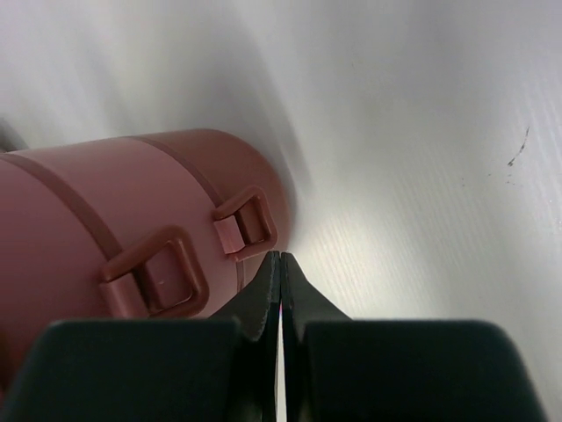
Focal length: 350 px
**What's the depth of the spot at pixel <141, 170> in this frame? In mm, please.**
153mm.

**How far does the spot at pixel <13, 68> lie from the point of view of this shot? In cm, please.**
36cm.

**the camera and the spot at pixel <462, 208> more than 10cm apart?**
Yes.

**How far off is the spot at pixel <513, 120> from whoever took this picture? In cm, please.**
20cm.

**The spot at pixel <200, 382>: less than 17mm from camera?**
No.

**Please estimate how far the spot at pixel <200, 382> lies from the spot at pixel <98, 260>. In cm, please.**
10cm.

